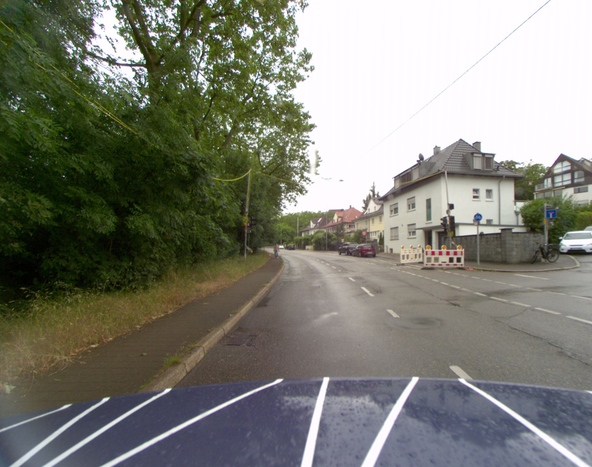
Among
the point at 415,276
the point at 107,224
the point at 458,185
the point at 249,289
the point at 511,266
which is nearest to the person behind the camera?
the point at 107,224

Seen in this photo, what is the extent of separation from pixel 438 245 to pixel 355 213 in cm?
5163

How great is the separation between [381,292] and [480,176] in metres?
21.6

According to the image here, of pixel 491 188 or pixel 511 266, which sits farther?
pixel 491 188

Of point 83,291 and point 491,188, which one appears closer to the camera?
point 83,291

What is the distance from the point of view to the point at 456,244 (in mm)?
17385

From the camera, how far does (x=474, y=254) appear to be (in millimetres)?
15427

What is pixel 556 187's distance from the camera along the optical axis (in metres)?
46.8

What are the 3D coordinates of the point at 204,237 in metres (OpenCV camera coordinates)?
(-3.79, 0.19, 11.76)

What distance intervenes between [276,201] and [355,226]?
108 feet

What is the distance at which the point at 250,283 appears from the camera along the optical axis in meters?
10.8

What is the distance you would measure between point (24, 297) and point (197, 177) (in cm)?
392

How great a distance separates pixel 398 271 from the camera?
1384cm

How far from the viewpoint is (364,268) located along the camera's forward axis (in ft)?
51.6

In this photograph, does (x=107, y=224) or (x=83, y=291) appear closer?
(x=107, y=224)

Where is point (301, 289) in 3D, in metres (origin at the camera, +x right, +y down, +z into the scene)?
(0.24, 2.07, 9.57)

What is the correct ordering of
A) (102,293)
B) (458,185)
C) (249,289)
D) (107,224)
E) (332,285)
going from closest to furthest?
1. (107,224)
2. (102,293)
3. (249,289)
4. (332,285)
5. (458,185)

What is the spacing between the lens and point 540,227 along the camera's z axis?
18.5 metres

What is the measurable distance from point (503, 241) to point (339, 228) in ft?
164

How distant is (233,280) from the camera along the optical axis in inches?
417

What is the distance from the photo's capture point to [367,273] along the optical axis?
44.4 feet

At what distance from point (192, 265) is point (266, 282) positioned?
3442 millimetres

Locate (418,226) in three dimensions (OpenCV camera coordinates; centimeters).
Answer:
(1297, -72, 2650)
